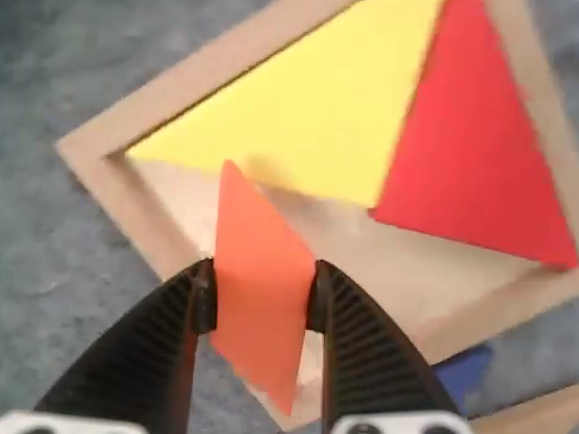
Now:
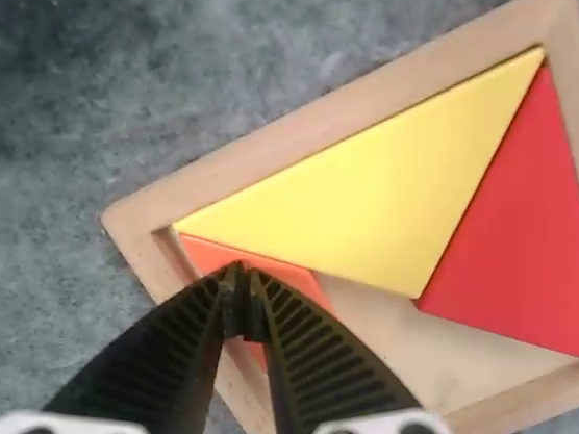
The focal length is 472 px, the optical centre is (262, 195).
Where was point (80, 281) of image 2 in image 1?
[48, 208]
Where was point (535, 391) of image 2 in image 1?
[501, 300]
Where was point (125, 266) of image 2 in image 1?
[87, 192]
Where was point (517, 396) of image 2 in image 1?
[483, 305]
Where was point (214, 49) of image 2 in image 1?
out of view
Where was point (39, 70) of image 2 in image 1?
out of view
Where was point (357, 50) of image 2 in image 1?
out of view
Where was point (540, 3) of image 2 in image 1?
out of view
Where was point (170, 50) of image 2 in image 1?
out of view
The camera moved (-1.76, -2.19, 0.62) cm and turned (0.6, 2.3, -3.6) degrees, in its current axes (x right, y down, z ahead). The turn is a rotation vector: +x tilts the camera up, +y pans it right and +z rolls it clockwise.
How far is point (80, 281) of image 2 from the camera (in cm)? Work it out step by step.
Match in image 1: (48, 208)
Lens distortion: small
With the camera's turn undone = (48, 208) rotated by (-0.6, -2.3, 3.6) degrees = (24, 199)
Shift in y = 199 − 281 = -82 px
Pixels from centre = 199 − 195 = 4 px
Depth = (focal length × move down − pixels from centre × move ahead) ÷ shift = (472 × (-2.19) − 4 × 0.62) ÷ (-82) = (-1033.68 − 2.48) ÷ (-82) = -1036.16 ÷ (-82) = 12.6 cm
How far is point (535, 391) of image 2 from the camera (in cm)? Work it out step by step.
Match in image 1: (501, 300)
Lens distortion: small
With the camera's turn undone = (501, 300) rotated by (-0.6, -2.3, 3.6) degrees = (471, 317)
Shift in y = 317 − 391 = -74 px
Pixels from centre = 317 − 195 = 122 px
Depth = (focal length × move down − pixels from centre × move ahead) ÷ shift = (472 × (-2.19) − 122 × 0.62) ÷ (-74) = (-1033.68 − 75.64) ÷ (-74) = -1109.32 ÷ (-74) = 15.0 cm
